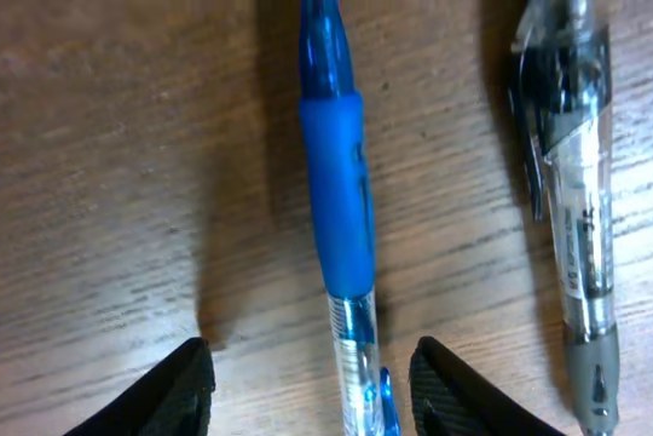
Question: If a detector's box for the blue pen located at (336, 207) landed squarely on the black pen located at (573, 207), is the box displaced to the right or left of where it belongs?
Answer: right

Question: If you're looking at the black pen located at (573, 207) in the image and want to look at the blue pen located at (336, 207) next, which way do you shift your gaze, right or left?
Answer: left

